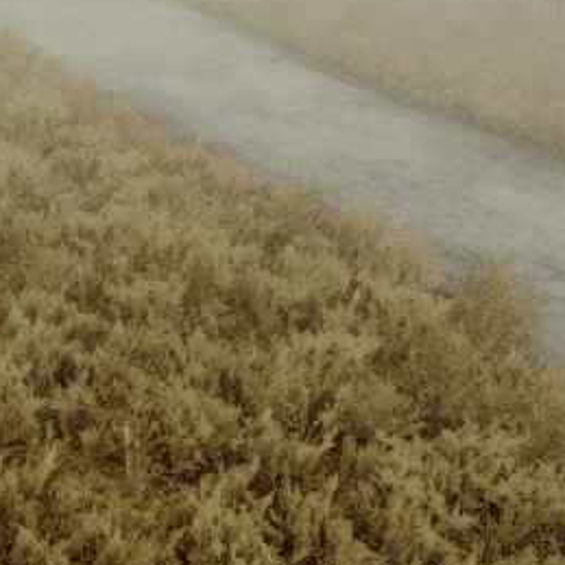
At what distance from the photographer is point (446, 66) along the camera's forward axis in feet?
43.0

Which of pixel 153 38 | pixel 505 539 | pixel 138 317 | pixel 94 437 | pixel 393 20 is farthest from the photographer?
pixel 393 20

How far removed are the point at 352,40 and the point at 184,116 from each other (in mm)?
5553

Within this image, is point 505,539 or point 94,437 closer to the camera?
point 94,437

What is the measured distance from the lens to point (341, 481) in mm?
4572

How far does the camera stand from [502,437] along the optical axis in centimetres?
451

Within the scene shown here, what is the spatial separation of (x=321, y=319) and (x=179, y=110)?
4.98 m

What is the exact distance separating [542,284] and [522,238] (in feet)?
3.40

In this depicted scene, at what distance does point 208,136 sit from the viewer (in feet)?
29.2

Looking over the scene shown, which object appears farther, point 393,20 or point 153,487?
point 393,20

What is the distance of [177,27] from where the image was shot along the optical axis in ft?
45.5

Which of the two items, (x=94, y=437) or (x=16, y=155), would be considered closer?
(x=94, y=437)

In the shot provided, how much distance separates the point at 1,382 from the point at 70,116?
4.39m

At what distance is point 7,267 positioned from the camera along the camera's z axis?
5368 millimetres

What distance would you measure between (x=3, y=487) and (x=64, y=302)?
1.61 m

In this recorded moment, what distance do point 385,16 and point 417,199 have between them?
1004cm

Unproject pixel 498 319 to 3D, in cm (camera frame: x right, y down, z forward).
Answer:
(161, 22, 588)

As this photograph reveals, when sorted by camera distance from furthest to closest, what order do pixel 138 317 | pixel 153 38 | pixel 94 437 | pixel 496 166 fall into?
pixel 153 38 > pixel 496 166 > pixel 138 317 > pixel 94 437

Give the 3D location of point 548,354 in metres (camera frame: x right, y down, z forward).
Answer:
(2.17, 0.52, 6.55)

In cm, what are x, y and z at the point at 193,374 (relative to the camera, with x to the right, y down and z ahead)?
(-54, 50, 418)

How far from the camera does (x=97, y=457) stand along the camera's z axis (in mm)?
4140

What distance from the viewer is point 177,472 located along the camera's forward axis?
392cm

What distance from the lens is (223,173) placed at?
6674 mm
